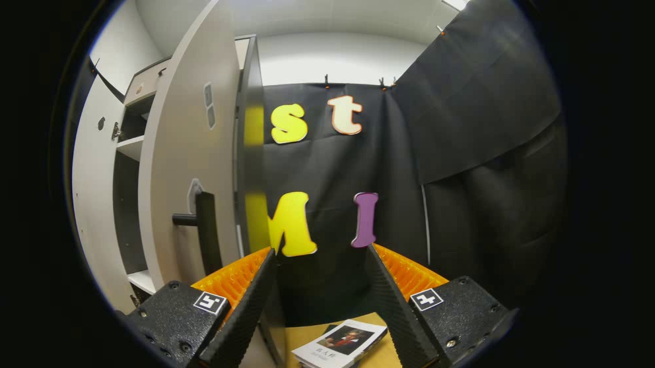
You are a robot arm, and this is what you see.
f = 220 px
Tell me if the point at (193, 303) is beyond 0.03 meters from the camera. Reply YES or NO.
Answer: YES
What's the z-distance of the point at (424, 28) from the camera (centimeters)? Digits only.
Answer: 143.6
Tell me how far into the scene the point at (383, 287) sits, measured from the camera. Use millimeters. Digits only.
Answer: 102
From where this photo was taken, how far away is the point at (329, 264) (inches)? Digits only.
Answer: 32.1
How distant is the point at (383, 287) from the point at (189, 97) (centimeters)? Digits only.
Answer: 22.2
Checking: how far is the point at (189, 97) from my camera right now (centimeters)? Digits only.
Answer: 14.0
